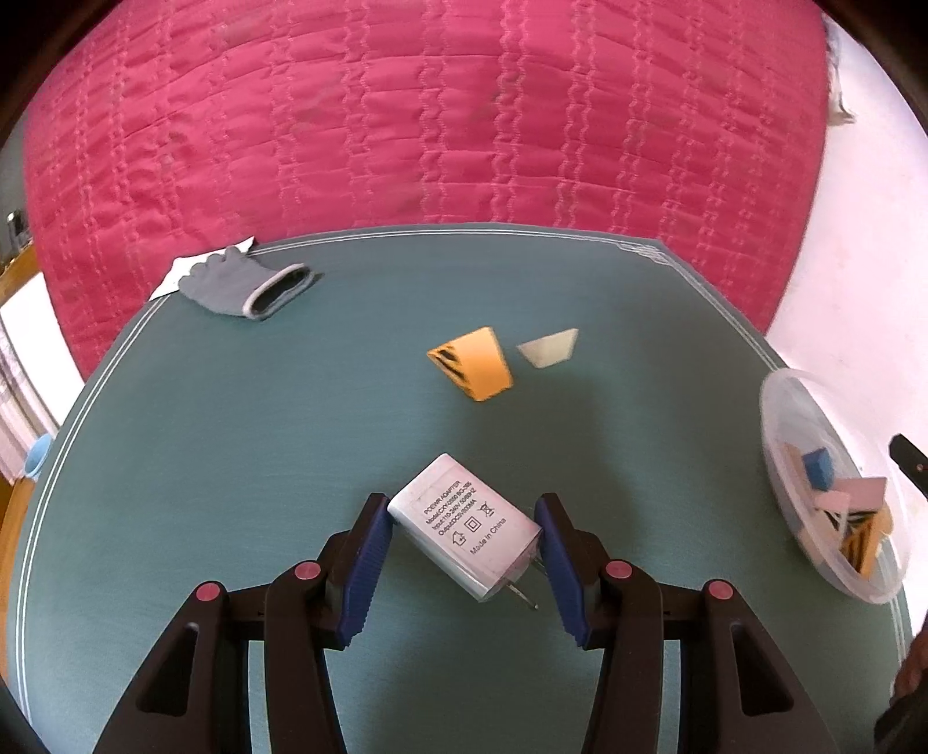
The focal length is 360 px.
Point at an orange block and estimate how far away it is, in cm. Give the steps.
Pixel: (471, 359)
Edges: (457, 337), (485, 399)
Size in pixels = √((485 - 457)² + (399 - 337)²) = 68 px
True size ≈ 4.2 cm
Depth = focal length · true size / size in pixels = 360 · 4.2 / 68 = 22.2 cm
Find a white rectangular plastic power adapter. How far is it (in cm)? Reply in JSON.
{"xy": [478, 537], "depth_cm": 10.2}
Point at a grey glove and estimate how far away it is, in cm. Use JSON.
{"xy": [227, 283], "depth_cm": 29.5}
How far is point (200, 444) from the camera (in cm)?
18.5
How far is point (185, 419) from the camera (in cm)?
19.7
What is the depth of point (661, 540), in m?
0.159
